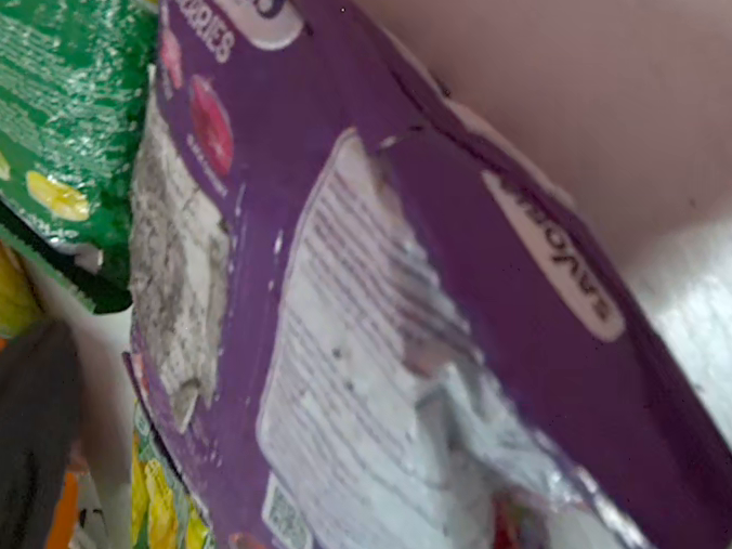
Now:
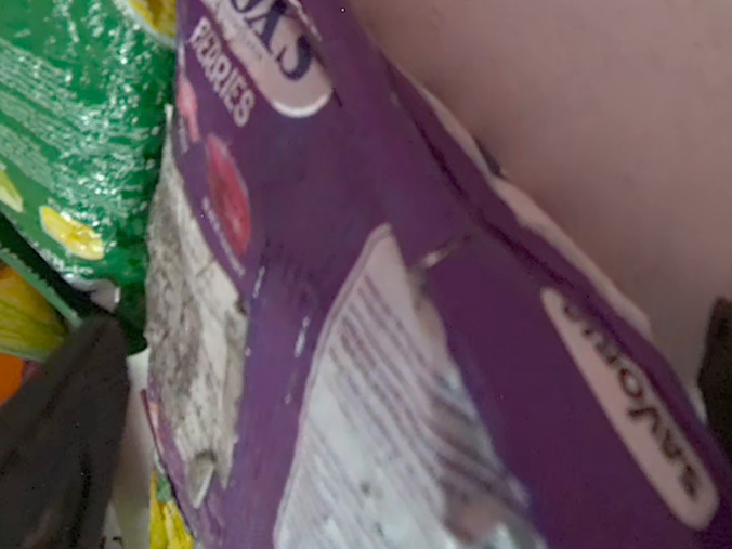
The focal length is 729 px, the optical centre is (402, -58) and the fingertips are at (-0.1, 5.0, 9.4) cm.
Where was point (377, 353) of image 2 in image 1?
[345, 234]
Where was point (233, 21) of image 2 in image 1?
out of view
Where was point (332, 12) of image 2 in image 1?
out of view
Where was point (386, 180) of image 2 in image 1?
[352, 90]
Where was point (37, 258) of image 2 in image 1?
[22, 225]
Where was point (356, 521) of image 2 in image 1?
[330, 386]
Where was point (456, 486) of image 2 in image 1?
[413, 333]
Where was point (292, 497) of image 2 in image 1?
[273, 386]
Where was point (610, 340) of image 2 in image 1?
[538, 208]
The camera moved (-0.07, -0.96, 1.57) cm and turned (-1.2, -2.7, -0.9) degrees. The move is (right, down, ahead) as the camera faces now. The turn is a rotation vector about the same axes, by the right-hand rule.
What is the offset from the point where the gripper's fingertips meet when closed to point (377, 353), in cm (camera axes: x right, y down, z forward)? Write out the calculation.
Same point in image 1: (345, 234)
Lens distortion: small
With the camera's turn undone = (345, 234) rotated by (1.2, 2.7, 0.9) degrees = (375, 215)
Shift in y = 215 - 353 = -138 px
Pixels from centre = 215 - (-58) = 273 px
Depth = (focal length * move down - pixels from centre * move ahead) / shift = (729 * (-0.96) - 273 * 1.57) / (-138) = (-699.84 - 428.61) / (-138) = -1128.45 / (-138) = 8.2 cm
Right of the camera: about -0.3 cm
Down from the camera: about 4.3 cm
From the fingertips = (right, down, depth) - fingertips = (-0.3, 4.3, 8.2) - (-0.1, 5.0, 9.4) = (-0.2, -0.7, -1.2) cm
Between the fingers? maybe
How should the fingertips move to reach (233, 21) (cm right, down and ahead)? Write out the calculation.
Same point in image 1: out of view, so can't triangulate
Estimated depth: about 11.8 cm
Right of the camera = (x - centre x) * depth / focal length = (233 - 402) * 11.8 / 729 = -2.7 cm
Down from the camera = (y - centre y) * depth / focal length = (21 - (-58)) * 11.8 / 729 = 1.3 cm
From the fingertips = (right, down, depth) - fingertips = (-2.7, 1.3, 11.8) - (-0.1, 5.0, 9.4) = (-2.6, -3.7, 2.4) cm
Between the fingers? no
